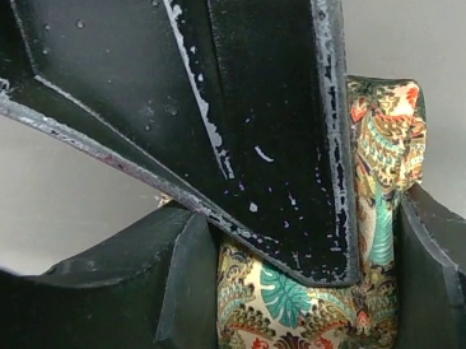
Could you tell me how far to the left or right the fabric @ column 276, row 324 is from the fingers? 0.2 inches to the left
